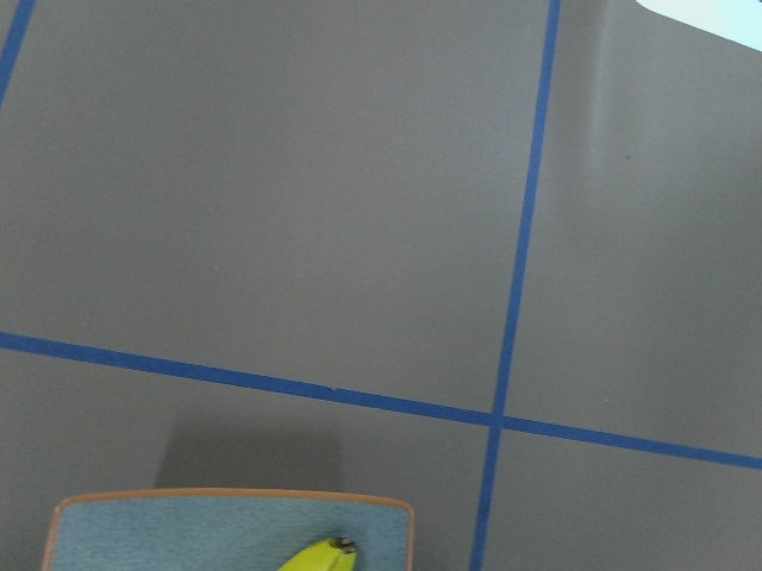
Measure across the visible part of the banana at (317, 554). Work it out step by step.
True size ≈ 3.7 cm
Edges: (295, 554), (356, 554)
Apparent size = 356 - 295 = 61 px
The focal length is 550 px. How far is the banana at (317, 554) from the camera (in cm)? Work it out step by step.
Depth = focal length · true size / apparent size = 550 · 3.7 / 61 = 33.4 cm
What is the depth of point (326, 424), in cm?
40.7
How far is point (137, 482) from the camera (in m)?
0.371
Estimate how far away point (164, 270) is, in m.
0.392
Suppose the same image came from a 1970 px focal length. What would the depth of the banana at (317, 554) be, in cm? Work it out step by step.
Depth = focal length · true size / apparent size = 1970 · 3.7 / 61 = 119.5 cm
